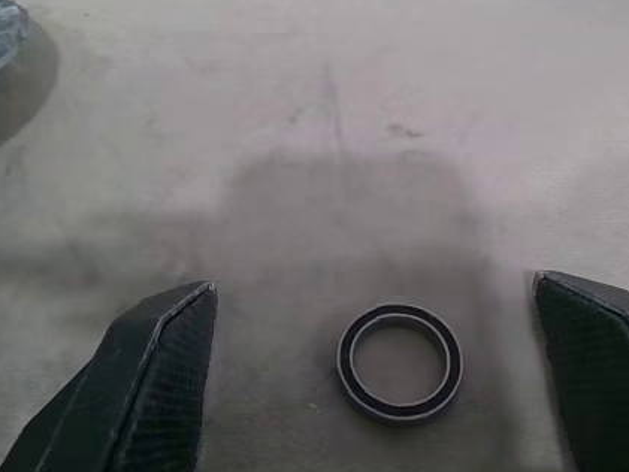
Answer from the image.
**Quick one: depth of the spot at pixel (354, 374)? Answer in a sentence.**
I'd say 9.7 cm.

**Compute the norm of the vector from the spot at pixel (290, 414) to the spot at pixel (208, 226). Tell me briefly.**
Roughly 4.3 cm in a straight line.

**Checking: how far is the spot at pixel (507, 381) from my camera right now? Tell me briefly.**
9.9 cm.

